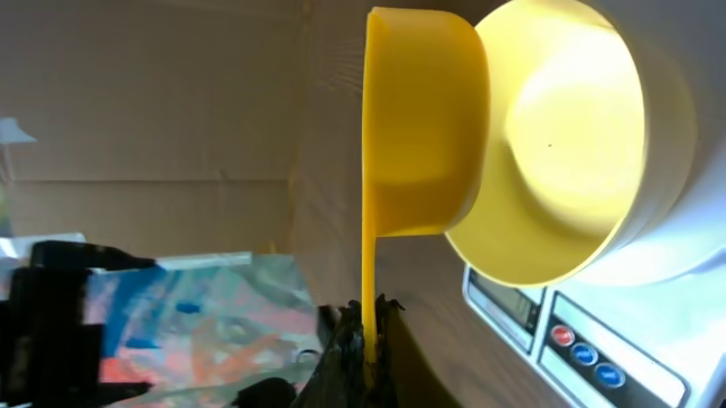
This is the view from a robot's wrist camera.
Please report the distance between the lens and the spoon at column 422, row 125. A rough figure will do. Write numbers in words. nine centimetres
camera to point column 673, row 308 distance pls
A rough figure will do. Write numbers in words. fifteen centimetres
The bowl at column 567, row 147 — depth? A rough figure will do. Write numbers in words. seventeen centimetres
